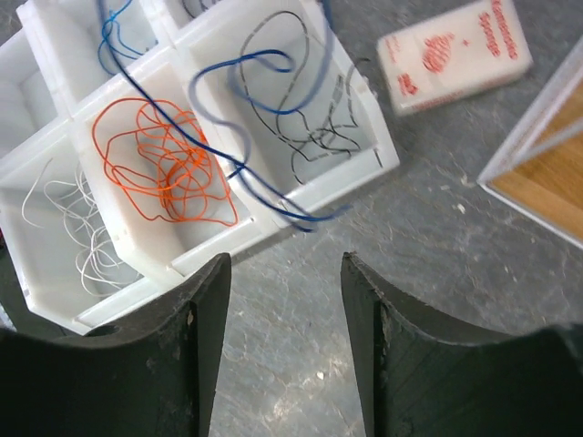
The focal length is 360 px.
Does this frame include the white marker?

No.

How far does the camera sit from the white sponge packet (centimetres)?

29.8

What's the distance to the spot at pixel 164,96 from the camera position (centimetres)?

34.0

